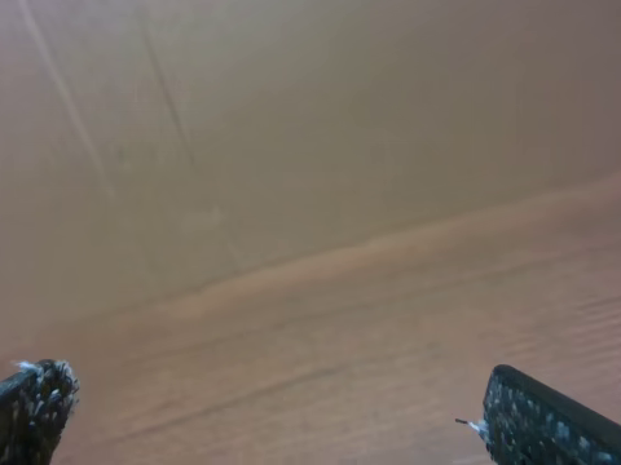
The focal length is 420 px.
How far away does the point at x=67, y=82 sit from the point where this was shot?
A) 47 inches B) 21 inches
B
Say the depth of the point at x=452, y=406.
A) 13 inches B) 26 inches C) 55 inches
A
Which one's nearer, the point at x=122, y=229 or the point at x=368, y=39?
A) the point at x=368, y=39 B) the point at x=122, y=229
A
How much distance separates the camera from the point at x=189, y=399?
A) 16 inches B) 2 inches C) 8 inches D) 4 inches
A
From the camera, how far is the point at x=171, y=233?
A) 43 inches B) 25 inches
B
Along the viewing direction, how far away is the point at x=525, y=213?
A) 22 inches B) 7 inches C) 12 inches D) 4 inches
A
